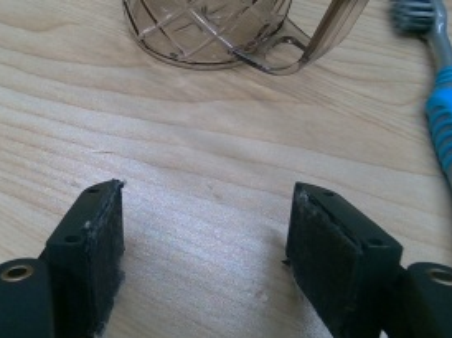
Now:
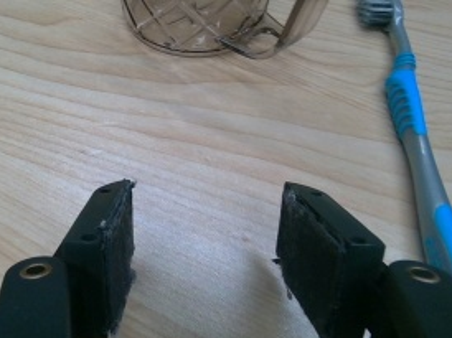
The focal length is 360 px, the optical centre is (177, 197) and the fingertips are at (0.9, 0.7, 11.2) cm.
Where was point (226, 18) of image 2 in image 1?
[242, 26]
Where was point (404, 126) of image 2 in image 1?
[451, 158]
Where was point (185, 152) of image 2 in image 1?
[192, 184]
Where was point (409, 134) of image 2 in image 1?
out of view
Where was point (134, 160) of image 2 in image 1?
[132, 195]
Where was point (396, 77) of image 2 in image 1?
[440, 97]
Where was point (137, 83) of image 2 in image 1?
[139, 101]
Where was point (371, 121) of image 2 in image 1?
[409, 148]
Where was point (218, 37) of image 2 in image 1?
[232, 48]
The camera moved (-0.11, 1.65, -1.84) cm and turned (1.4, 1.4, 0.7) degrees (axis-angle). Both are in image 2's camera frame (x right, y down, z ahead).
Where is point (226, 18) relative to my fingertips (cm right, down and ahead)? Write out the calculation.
Same point in image 1: (242, 26)
Lens distortion: small
With the camera's turn undone = (242, 26) rotated by (-1.4, -1.4, -0.7) degrees = (230, 37)
Shift in y = 37 - 18 = 19 px
Pixels from centre = 37 - 197 = -160 px
Depth = (focal length * move down - pixels from centre * move ahead) / shift = (360 * 1.65 - (-160) * (-1.84)) / 19 = (594 - 294.4) / 19 = 299.6 / 19 = 15.8 cm
Right of the camera = (x - centre x) * depth / focal length = (226 - 177) * 15.8 / 360 = 2.2 cm
Down from the camera = (y - centre y) * depth / focal length = (18 - 197) * 15.8 / 360 = -7.9 cm
From the fingertips = (right, down, depth) - fingertips = (2.2, -7.9, 15.8) - (0.9, 0.7, 11.2) = (1.3, -8.6, 4.6) cm
Would closing now pinch that exact spot? no
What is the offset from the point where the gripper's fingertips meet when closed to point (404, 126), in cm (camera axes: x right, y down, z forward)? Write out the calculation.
Same point in image 1: (451, 158)
Lens distortion: small
With the camera's turn undone = (451, 158) rotated by (-1.4, -1.4, -0.7) degrees = (436, 164)
Shift in y = 164 - 126 = 38 px
Pixels from centre = 164 - 197 = -33 px
Depth = (focal length * move down - pixels from centre * move ahead) / shift = (360 * 1.65 - (-33) * (-1.84)) / 38 = (594 - 60.72) / 38 = 533.28 / 38 = 14.0 cm
Right of the camera = (x - centre x) * depth / focal length = (404 - 177) * 14.0 / 360 = 8.8 cm
Down from the camera = (y - centre y) * depth / focal length = (126 - 197) * 14.0 / 360 = -2.8 cm
From the fingertips = (right, down, depth) - fingertips = (8.8, -2.8, 14.0) - (0.9, 0.7, 11.2) = (7.9, -3.5, 2.8) cm
Would closing now pinch that exact spot? no
